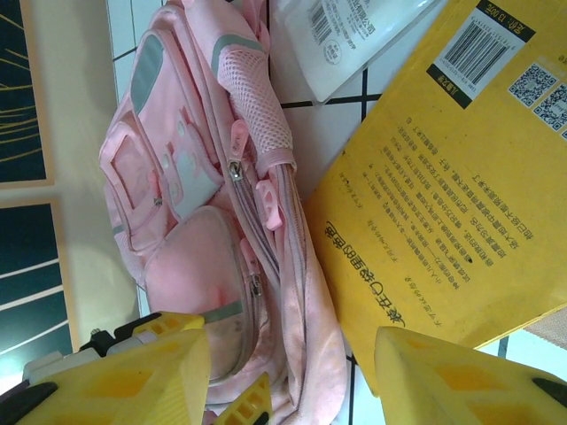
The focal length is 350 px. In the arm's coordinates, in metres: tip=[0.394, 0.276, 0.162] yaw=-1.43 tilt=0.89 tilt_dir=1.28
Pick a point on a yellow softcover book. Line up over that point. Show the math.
Yellow softcover book: pixel (443, 204)
Spot straight below the gripper: (470, 260)
Offset right in the image ≈ -0.015 m
Offset up in the image ≈ 0.026 m
Image right, in the arm's axes = (cos(yaw), sin(yaw)) = (cos(-1.43), sin(-1.43)) = (0.140, -0.990)
Image up, in the arm's axes = (-sin(yaw), cos(yaw)) = (0.990, 0.140)
Move = offset right × image right + offset up × image up = -0.015 × (0.140, -0.990) + 0.026 × (0.990, 0.140) = (0.024, 0.018) m
Goal = tip + move = (0.394, 0.276) + (0.024, 0.018) = (0.418, 0.294) m
Distance to move = √(0.024² + 0.018²) = 0.030 m
Lined up before moving (within 0.02 m)? 0.030 ≥ 0.02, so no
